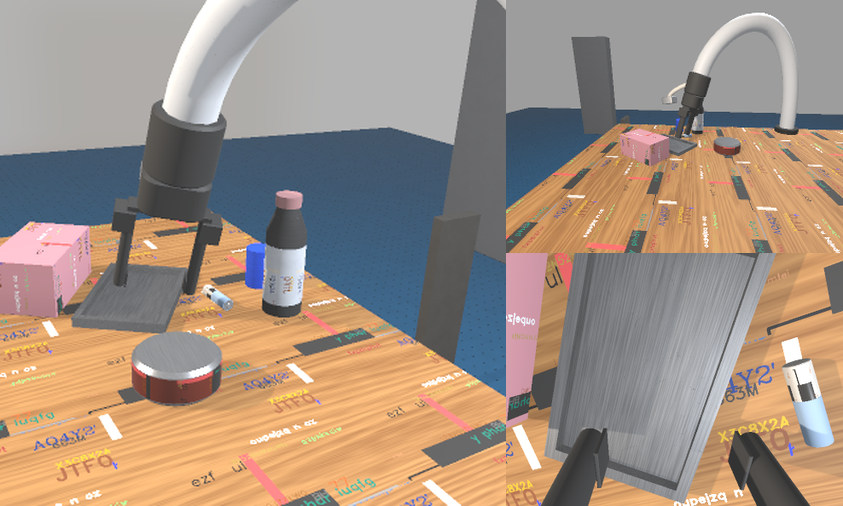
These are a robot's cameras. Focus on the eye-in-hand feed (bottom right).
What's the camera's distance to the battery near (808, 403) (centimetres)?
12.3 cm
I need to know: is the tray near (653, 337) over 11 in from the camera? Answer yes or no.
No
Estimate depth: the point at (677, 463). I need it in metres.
0.145 m
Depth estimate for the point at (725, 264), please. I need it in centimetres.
12.7 cm
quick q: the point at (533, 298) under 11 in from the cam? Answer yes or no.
Yes
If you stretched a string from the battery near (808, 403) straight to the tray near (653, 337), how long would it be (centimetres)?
9.5 cm
